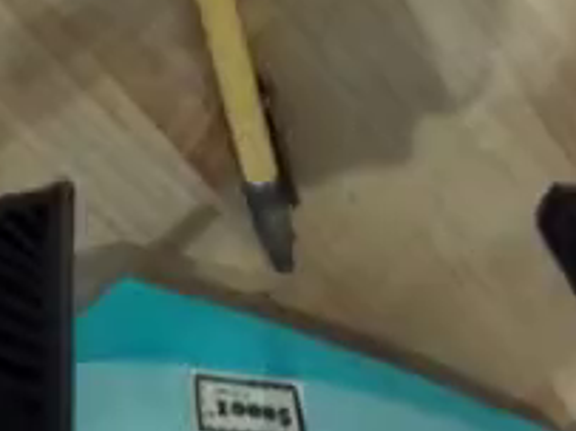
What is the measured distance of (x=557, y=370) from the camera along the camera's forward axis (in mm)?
393

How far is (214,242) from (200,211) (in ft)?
0.040

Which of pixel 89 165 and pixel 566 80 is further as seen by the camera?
pixel 566 80

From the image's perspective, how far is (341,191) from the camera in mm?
328

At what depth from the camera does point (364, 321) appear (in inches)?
13.95

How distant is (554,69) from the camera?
334 mm

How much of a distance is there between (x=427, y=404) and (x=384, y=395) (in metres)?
0.019

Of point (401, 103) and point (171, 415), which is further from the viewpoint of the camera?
point (401, 103)

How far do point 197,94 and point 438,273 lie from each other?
10.8 centimetres

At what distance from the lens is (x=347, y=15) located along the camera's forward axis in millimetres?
301

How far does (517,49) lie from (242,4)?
0.089 m

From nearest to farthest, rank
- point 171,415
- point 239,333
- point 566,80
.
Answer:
point 171,415 < point 239,333 < point 566,80

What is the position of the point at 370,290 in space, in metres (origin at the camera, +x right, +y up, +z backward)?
(0.025, -0.024, -0.349)

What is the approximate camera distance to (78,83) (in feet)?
0.921

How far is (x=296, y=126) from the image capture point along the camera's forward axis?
0.312 m

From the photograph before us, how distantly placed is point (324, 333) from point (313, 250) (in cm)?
3.2

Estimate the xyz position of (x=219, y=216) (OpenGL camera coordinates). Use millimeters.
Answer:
(-21, 0, -316)

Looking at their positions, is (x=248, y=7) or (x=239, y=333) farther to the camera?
(x=239, y=333)

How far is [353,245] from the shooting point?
13.32 inches

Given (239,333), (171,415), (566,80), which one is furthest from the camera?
(566,80)

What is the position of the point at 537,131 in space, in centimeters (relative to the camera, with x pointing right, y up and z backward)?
(7.6, 2.7, -34.2)

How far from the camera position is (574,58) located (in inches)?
13.17

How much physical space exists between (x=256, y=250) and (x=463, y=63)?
0.084 metres
